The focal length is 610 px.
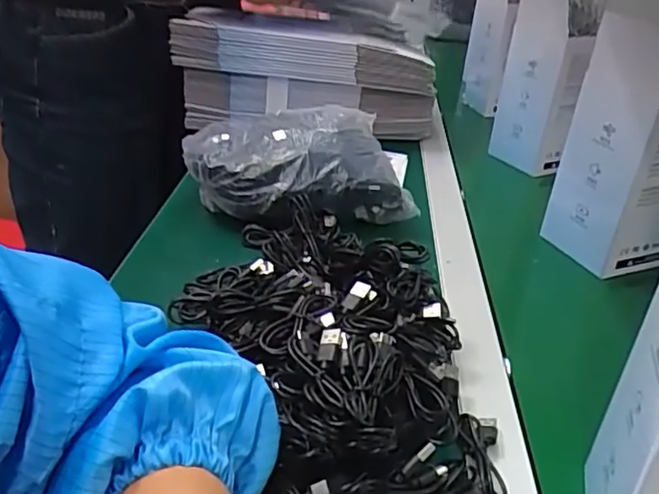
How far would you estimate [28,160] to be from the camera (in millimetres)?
919

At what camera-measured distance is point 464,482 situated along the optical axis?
0.37m

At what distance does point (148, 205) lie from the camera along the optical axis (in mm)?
887

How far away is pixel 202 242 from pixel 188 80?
0.31 meters

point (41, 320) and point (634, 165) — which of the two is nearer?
point (41, 320)

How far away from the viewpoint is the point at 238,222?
65.1 centimetres

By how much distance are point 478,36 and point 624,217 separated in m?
0.63

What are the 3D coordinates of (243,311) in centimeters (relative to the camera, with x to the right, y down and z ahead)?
(-6.4, 4.8, 45.3)

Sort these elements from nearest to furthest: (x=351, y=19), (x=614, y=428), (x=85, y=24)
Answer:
1. (x=614, y=428)
2. (x=85, y=24)
3. (x=351, y=19)

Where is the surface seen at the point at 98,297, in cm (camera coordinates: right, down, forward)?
(-11.6, 2.5, 30.5)

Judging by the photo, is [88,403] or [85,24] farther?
[85,24]

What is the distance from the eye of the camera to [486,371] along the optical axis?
0.47m

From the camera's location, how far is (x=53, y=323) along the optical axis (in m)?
0.26

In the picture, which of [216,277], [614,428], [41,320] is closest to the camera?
[41,320]

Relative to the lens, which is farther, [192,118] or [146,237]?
[192,118]

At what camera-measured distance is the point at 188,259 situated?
0.66 metres

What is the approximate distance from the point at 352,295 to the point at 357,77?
1.590 ft

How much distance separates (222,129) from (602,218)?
405 millimetres

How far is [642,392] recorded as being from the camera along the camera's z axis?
1.039 feet

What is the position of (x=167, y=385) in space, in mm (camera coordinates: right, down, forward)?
(-74, 63, 277)

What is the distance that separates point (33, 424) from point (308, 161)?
417 millimetres

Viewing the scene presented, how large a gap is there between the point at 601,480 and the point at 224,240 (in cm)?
43.6

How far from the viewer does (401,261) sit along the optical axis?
478 mm
